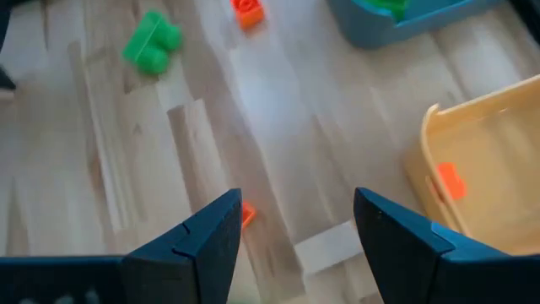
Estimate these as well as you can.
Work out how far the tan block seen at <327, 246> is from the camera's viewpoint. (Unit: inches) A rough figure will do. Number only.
10

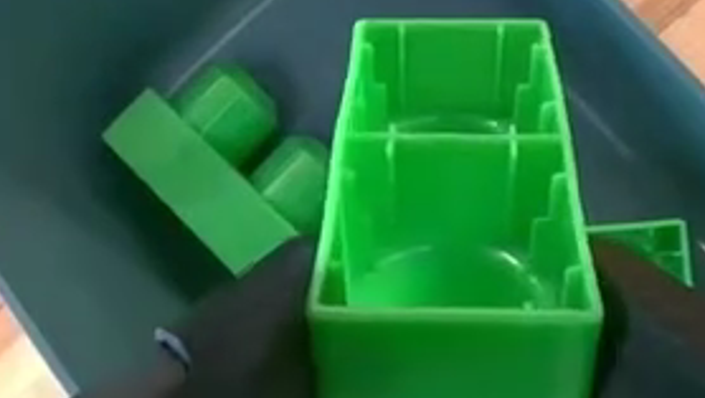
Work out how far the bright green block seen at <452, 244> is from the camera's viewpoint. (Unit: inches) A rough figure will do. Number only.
4

